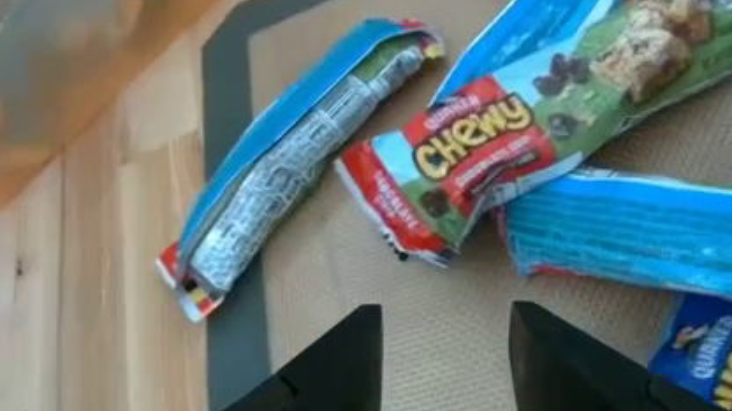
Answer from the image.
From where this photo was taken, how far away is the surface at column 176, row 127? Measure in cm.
27 cm
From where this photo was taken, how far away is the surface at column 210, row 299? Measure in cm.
21 cm
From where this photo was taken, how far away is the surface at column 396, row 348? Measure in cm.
18 cm
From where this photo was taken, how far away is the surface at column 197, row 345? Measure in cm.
21 cm
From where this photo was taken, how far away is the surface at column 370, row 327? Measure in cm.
9 cm
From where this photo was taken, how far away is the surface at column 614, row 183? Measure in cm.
14 cm
